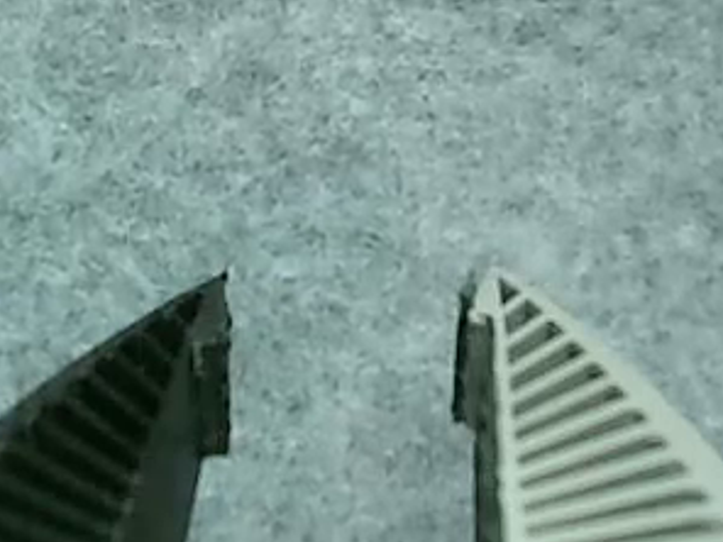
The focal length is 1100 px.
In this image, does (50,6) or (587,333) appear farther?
(50,6)

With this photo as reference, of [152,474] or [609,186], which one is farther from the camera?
[609,186]

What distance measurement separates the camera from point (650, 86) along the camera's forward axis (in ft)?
0.467

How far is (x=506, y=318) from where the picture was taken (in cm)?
11.8

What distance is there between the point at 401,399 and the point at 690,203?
0.044m

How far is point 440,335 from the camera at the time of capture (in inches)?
5.49

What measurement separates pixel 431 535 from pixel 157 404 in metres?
0.043

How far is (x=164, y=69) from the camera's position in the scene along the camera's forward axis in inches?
5.56

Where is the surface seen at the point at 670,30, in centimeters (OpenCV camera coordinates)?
(4.0, -3.1, 14.3)

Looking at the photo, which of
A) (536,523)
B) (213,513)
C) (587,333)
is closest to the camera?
(536,523)

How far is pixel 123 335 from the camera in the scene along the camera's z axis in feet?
0.380

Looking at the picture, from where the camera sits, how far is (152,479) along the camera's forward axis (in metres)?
0.104

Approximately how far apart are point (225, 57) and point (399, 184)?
0.092 feet

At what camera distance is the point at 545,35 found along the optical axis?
0.142m

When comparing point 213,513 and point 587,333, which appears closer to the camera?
point 587,333

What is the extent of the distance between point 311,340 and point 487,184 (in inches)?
1.17

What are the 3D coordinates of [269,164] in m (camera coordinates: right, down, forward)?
(-0.012, -0.014, 0.141)

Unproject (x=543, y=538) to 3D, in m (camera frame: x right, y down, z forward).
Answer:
(0.014, 0.021, 0.090)

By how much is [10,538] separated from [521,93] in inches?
3.29

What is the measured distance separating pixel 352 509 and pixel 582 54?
6.4 centimetres

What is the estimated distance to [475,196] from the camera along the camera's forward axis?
0.141 metres

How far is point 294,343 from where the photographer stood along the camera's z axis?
5.49 inches

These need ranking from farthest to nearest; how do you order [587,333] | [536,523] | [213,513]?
[213,513]
[587,333]
[536,523]
